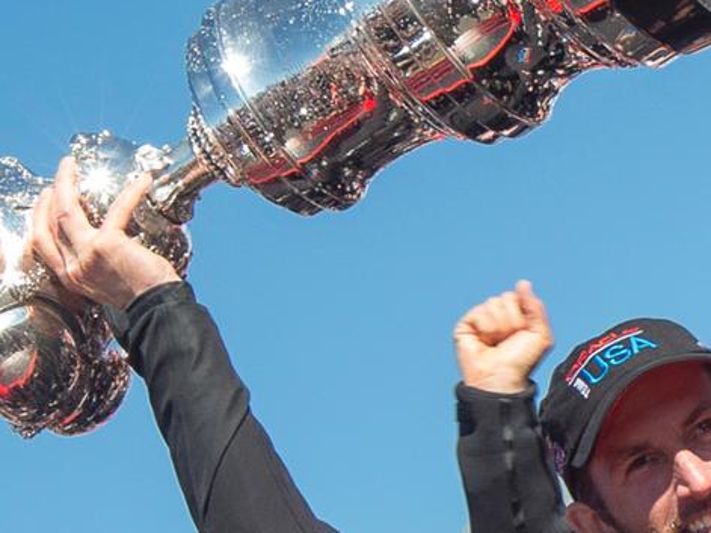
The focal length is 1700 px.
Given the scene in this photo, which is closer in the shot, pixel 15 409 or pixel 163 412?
pixel 163 412

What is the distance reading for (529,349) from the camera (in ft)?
11.8

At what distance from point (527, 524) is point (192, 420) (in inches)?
35.8

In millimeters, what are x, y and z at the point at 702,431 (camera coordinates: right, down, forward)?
(707, 334, 3495)

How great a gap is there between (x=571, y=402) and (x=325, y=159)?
82 cm

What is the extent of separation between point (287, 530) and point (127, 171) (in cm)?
120

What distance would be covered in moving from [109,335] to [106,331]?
16 millimetres

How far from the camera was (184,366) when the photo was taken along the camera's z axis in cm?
336

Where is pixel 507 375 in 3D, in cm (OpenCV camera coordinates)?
(32, 23, 360)

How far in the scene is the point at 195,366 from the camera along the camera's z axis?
3353 millimetres

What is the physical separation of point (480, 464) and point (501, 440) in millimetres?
78

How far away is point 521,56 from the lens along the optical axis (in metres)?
3.72

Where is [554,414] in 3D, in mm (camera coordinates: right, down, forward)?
(422, 313, 3629)

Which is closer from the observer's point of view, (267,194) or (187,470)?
(187,470)

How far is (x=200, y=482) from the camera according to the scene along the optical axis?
10.6 feet

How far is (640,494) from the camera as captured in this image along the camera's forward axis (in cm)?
346

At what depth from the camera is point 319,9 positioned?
3857mm

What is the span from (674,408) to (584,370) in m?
0.20

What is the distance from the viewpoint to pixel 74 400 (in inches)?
166

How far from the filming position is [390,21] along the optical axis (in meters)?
3.73

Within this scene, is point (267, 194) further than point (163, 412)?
Yes
